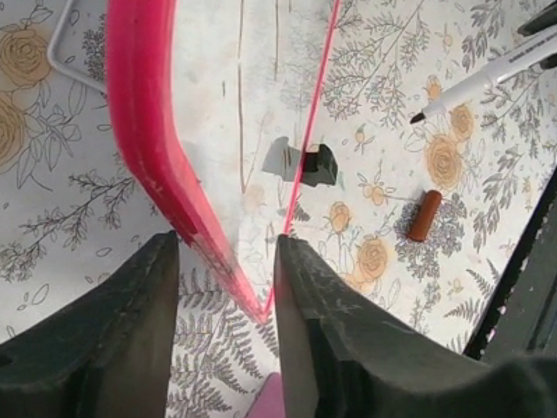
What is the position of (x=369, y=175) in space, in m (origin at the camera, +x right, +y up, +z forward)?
(0.060, 0.023, 0.412)

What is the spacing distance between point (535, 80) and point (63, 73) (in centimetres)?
43.0

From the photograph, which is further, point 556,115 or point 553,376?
point 556,115

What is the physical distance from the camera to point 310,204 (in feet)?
1.238

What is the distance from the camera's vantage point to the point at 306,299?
3.90 inches

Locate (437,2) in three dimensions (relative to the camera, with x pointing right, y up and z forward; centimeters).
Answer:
(12.4, 16.2, 47.0)

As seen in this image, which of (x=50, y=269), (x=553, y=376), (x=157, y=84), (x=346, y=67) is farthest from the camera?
(x=346, y=67)

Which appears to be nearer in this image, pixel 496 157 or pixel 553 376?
pixel 553 376

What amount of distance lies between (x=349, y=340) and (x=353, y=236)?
1.042 ft

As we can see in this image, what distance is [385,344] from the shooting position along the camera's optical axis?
8.2cm

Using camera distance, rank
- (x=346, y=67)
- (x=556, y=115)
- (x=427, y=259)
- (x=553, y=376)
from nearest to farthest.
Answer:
(x=553, y=376) → (x=346, y=67) → (x=427, y=259) → (x=556, y=115)

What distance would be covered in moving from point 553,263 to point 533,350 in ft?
0.261

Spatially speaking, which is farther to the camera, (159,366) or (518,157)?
(518,157)

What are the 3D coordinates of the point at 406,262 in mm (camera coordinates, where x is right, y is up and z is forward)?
(89, -36, 428)

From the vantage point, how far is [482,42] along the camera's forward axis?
1.648 ft

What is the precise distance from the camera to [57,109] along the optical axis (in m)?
0.282

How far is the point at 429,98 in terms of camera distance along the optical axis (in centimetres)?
45.6

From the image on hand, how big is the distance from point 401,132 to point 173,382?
0.236m

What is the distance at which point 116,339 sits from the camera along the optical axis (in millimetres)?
81

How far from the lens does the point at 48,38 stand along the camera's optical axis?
0.281m

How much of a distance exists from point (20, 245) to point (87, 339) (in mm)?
210

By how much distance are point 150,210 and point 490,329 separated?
304 millimetres

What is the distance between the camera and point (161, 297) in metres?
0.107
